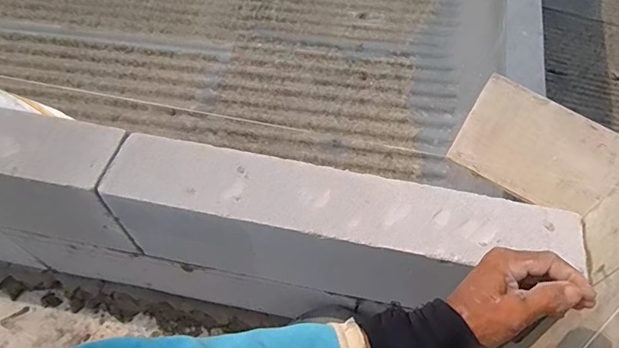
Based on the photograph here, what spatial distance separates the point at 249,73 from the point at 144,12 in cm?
70.4

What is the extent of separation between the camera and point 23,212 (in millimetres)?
698

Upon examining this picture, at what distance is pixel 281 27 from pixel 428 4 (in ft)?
2.241

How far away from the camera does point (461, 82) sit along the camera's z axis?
1689 millimetres

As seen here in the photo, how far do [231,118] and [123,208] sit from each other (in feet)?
3.660

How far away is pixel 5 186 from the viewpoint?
0.638 meters

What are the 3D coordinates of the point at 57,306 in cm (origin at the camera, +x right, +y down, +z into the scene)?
(-49.1, 25.9, 93.1)

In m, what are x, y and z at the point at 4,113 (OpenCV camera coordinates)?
(-0.407, -0.082, 0.634)

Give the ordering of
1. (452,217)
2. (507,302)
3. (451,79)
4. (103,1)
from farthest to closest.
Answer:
1. (103,1)
2. (451,79)
3. (452,217)
4. (507,302)

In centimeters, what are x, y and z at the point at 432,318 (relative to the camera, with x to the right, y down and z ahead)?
(11.2, 13.1, 40.9)

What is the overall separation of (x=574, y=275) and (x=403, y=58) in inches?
60.13

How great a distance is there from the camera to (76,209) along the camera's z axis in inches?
25.06

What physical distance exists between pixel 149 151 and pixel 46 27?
181.5cm

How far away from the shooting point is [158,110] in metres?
1.704

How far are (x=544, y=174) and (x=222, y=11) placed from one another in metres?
1.574

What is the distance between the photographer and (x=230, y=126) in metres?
1.668

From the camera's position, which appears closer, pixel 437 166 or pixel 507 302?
pixel 507 302

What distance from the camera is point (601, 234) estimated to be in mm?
505

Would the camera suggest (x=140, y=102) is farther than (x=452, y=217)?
Yes

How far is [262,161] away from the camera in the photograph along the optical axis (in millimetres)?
599

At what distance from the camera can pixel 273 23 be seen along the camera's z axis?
1996 millimetres

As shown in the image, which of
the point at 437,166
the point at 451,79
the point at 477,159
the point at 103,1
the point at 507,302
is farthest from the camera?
the point at 103,1

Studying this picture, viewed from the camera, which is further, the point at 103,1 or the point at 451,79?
the point at 103,1
